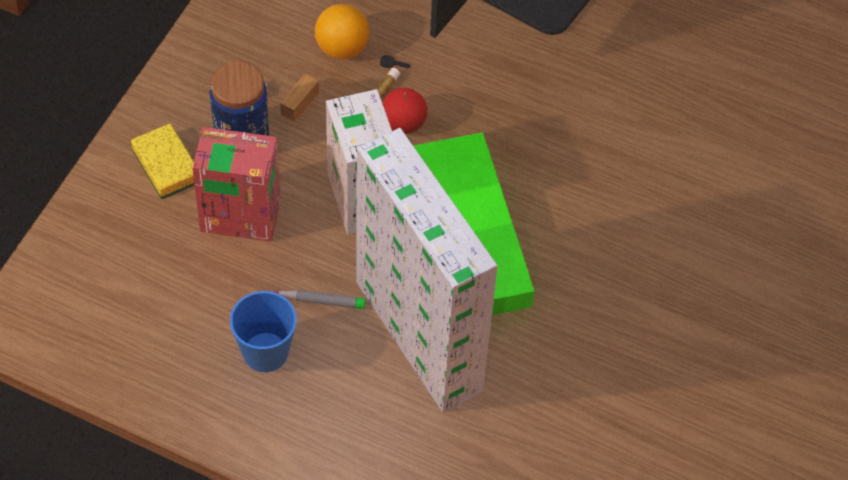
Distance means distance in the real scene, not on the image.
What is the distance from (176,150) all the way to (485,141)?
15.84 inches

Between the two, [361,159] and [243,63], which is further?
[243,63]

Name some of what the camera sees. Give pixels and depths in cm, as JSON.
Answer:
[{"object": "jar", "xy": [239, 99], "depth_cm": 252.8}, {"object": "block", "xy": [299, 97], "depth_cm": 265.9}]

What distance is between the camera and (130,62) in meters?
3.779

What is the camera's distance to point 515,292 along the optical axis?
8.181 feet

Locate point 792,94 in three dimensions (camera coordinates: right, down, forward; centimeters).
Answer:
(50.0, -19.7, 272.0)

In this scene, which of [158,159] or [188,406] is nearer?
[188,406]

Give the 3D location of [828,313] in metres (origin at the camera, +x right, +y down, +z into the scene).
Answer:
(0.512, 0.093, 2.538)

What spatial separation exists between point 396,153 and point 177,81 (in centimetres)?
52.6

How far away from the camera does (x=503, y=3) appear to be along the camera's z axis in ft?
9.109

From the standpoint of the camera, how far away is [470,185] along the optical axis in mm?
2577

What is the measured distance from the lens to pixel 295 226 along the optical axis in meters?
2.584

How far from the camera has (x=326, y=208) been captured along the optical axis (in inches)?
102.35

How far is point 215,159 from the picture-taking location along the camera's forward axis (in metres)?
2.457

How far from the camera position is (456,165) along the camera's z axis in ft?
8.505

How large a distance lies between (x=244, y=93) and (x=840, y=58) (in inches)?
32.75

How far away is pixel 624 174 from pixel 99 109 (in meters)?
1.391
